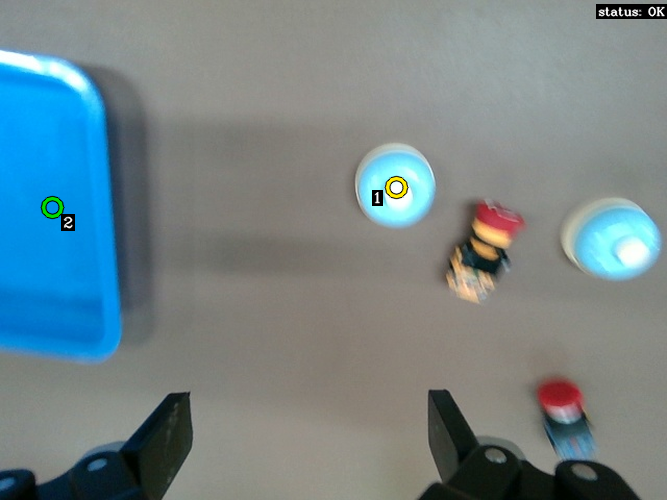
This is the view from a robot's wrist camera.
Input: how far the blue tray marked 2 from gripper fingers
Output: 0.329 meters.
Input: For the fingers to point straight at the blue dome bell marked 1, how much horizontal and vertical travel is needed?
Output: Right: 0.056 meters, then up: 0.090 meters.
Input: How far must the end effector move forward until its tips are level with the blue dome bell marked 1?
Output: 0.142 meters.
